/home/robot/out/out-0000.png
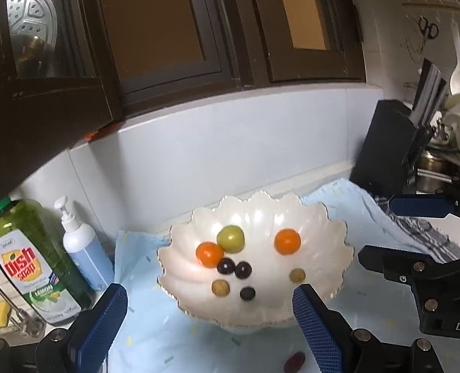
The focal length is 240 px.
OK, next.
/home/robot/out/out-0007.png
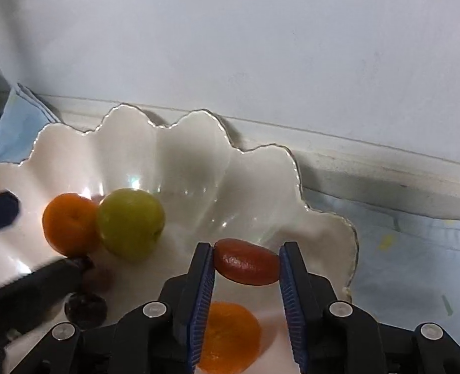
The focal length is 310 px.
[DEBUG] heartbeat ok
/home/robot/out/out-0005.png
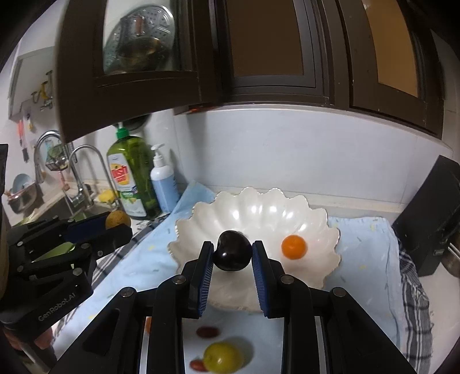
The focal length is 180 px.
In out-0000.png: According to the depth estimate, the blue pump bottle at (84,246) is 30.9 cm from the camera.
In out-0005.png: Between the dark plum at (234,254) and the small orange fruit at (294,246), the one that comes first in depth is the dark plum.
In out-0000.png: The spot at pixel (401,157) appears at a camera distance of 39.2 cm.
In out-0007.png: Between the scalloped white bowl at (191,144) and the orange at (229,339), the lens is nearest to the orange.
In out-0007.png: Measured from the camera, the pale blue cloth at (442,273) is 18.1 cm away.
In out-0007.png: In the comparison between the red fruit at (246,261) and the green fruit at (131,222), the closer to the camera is the red fruit.
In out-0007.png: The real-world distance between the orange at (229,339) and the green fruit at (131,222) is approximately 9.1 cm.
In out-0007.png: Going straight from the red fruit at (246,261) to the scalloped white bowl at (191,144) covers 11.5 cm.
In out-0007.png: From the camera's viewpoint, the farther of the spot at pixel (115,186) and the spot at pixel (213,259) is the spot at pixel (115,186).
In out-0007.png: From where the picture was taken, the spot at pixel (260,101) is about 19.9 cm away.
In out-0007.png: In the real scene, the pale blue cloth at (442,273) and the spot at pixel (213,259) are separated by 17.7 cm, point to point.
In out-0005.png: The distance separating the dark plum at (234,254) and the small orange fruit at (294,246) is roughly 20.5 cm.
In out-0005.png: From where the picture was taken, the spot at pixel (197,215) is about 35.1 cm away.
